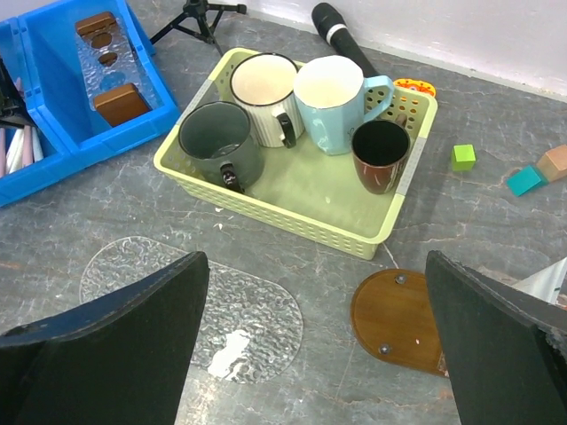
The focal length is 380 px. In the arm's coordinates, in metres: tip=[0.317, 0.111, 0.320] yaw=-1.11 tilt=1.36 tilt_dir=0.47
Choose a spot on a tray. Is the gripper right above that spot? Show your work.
Tray: at (397, 318)
Spot straight below the gripper: (341, 355)
Gap right in the picture: about 0.062 m
Gap up in the picture: about 0.034 m
Picture right, in the arm's axes = (cos(yaw), sin(yaw)) = (cos(-1.11), sin(-1.11)) = (0.445, -0.896)
Picture up, in the arm's axes = (-sin(yaw), cos(yaw)) = (0.896, 0.445)
Move = gap right * picture right + gap up * picture up = 0.062 * (0.445, -0.896) + 0.034 * (0.896, 0.445) = (0.058, -0.040) m
Goal = tip + move = (0.317, 0.111) + (0.058, -0.040) = (0.375, 0.071) m
Length of the move = sqrt(0.058^2 + (-0.040)^2) = 0.070 m
Lined up (within 0.02 m)? 0.070 >= 0.02, so no
